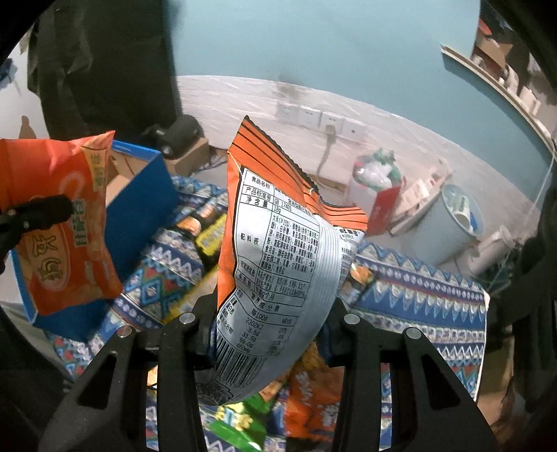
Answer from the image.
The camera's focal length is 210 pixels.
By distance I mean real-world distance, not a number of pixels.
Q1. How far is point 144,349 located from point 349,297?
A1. Looks like 24.8 cm.

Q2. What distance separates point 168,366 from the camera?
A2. Looks like 5.0 cm.

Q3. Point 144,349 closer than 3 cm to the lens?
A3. no

